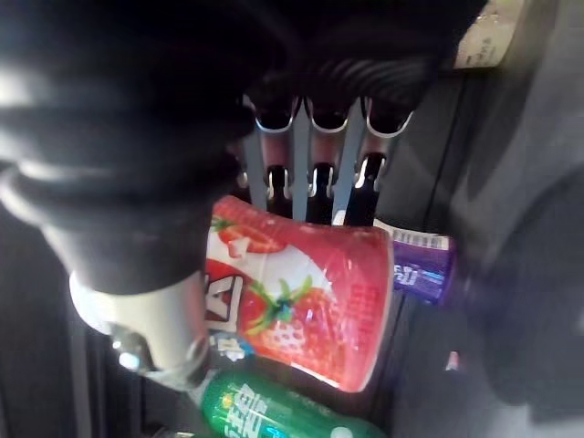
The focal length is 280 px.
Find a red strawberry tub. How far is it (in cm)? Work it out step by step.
Location: (298, 292)
Edges: (279, 360), (308, 225)
Size in the image = sqrt((308 - 279)^2 + (360 - 225)^2) = 138 px
Actual size ≈ 4.5 cm
Depth = focal length * actual size / size in the image = 280 * 4.5 / 138 = 9.1 cm
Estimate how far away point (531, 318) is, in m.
0.08
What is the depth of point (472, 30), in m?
0.18
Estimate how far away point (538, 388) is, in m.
0.07
